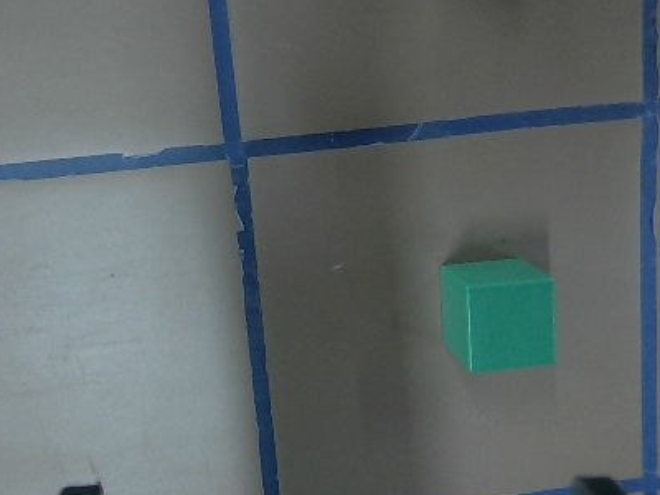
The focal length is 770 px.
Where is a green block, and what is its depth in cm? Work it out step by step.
Location: (500, 302)
Opposite edges: (443, 318), (555, 313)
Apparent span = sqrt((555 - 443)**2 + (318 - 313)**2) = 112 px
Real span ~ 6.2 cm
Distance from the camera = focal length * real span / apparent span = 770 * 6.2 / 112 = 42.6 cm
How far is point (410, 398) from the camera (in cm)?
46.5
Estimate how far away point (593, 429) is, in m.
0.477
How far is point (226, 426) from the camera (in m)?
0.461
